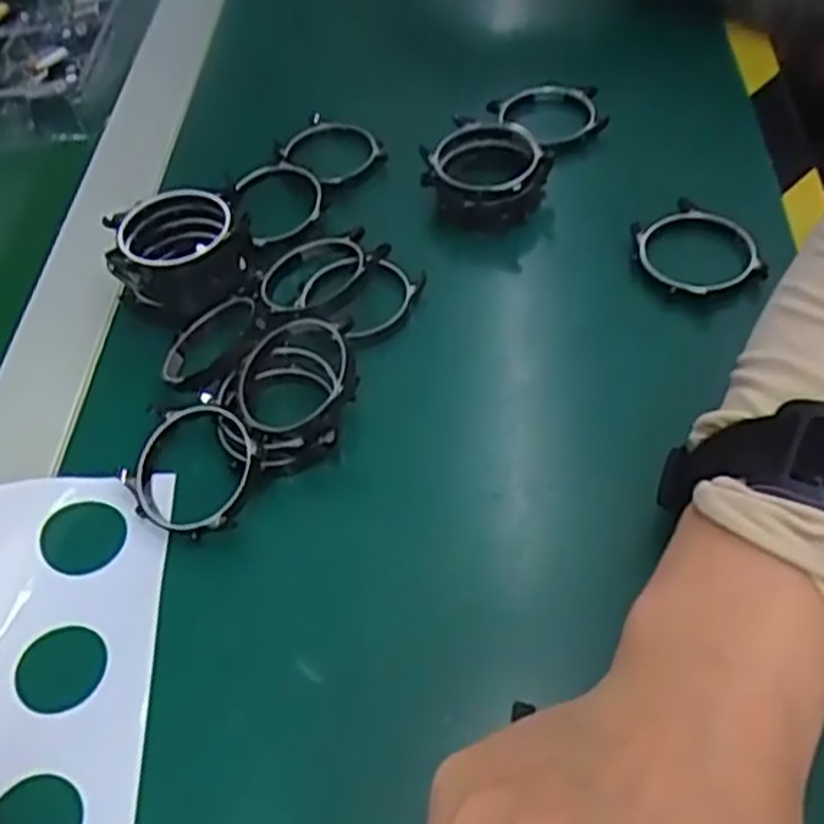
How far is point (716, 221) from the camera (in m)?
0.346
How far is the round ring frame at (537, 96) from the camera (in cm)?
41.3
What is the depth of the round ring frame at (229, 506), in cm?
30.3
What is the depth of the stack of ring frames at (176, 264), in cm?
35.8
